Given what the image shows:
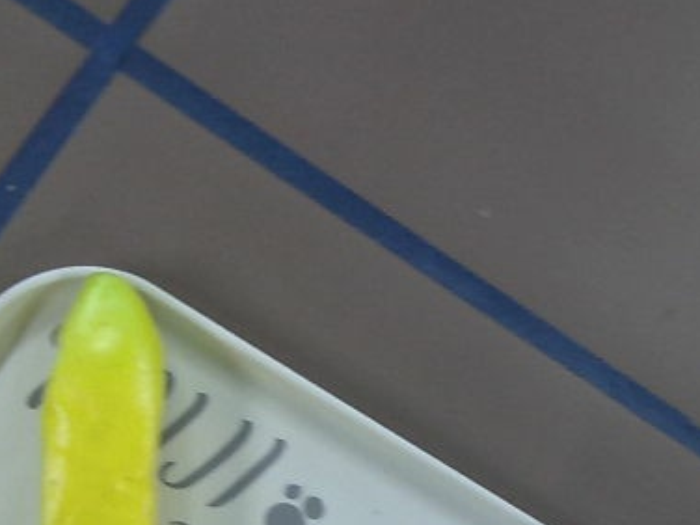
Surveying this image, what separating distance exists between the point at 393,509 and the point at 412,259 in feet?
0.267

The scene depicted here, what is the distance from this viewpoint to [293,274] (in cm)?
27.7

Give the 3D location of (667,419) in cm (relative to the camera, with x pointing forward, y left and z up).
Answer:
(29.7, -11.2, -5.5)

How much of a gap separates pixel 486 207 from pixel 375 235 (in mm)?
40

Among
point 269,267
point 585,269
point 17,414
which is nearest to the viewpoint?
point 17,414

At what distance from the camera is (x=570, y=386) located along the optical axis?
292 millimetres

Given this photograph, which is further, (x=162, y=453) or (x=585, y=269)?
(x=585, y=269)

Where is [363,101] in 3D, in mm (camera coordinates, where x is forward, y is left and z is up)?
(287, -5, 52)

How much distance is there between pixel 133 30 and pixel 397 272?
0.111m

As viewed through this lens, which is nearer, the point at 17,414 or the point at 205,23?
the point at 17,414

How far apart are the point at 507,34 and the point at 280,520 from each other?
17.8 cm

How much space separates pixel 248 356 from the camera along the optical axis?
0.264 m

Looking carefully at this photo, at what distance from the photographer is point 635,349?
29.7 centimetres

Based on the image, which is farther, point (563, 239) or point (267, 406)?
point (563, 239)

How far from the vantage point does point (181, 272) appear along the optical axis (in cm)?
27.1

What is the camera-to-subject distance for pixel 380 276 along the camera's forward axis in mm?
283

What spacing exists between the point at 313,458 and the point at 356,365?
0.033m

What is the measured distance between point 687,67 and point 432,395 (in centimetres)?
15.1

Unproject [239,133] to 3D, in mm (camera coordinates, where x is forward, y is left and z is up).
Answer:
(279, 35, 40)

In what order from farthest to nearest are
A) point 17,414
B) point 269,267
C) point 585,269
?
point 585,269
point 269,267
point 17,414

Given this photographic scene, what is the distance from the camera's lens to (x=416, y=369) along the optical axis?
28.2 centimetres

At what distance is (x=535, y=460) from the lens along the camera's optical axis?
0.940 ft

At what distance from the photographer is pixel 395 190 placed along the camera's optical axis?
28.7 centimetres
